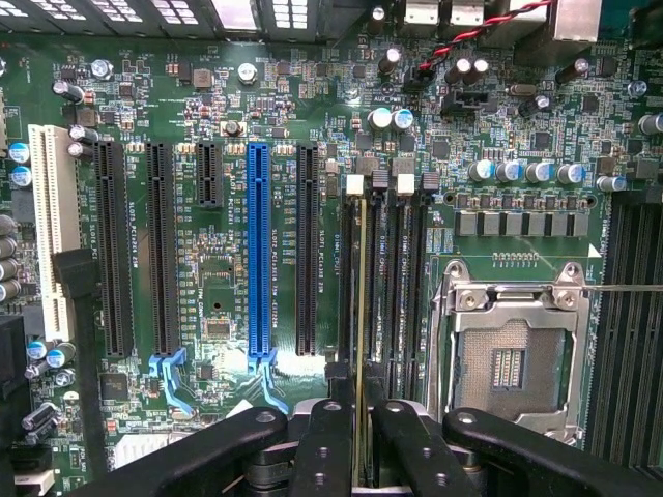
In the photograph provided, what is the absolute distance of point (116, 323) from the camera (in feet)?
0.574

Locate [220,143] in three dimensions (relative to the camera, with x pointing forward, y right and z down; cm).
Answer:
(17.4, -4.7, -4.7)

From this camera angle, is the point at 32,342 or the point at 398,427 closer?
the point at 398,427

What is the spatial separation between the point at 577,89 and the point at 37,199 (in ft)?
0.765

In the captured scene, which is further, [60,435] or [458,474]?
[60,435]

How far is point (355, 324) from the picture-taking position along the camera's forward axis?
0.186 metres

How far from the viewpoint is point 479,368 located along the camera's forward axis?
0.634 ft

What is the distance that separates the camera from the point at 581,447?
20.4 centimetres

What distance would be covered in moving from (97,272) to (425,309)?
0.145 m

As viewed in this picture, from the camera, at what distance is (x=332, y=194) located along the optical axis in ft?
0.590

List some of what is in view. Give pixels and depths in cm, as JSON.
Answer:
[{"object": "silver processor socket", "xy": [513, 357], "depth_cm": 19.4}, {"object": "ram", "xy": [359, 310], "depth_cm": 18.0}, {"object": "blue expansion socket", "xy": [258, 250], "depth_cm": 17.7}, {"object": "green motherboard", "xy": [208, 93], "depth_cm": 17.1}]

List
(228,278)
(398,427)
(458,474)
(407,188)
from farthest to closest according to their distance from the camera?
(228,278), (407,188), (398,427), (458,474)

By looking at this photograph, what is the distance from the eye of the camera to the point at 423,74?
0.162 meters

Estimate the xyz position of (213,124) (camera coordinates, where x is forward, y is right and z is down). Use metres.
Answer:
(0.173, -0.050, -0.055)

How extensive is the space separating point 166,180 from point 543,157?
166 millimetres

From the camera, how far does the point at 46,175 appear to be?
159 millimetres

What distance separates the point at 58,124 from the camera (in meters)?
0.169

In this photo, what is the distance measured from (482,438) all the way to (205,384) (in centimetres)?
13.4
